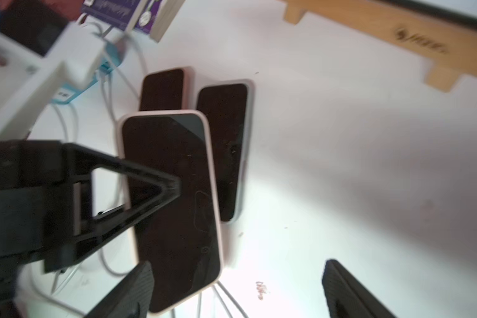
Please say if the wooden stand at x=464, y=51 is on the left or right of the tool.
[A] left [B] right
[B] right
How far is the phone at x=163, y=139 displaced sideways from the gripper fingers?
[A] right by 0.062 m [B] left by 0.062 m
[B] left by 0.062 m
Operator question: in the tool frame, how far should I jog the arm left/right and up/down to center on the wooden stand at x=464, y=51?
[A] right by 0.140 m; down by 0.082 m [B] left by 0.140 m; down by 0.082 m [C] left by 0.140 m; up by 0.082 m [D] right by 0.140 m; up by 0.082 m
[D] right by 0.140 m; up by 0.082 m
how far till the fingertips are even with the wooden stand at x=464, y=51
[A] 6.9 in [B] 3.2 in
[B] 3.2 in
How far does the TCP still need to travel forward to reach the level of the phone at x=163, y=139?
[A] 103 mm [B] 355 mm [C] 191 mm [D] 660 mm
[A] 103 mm
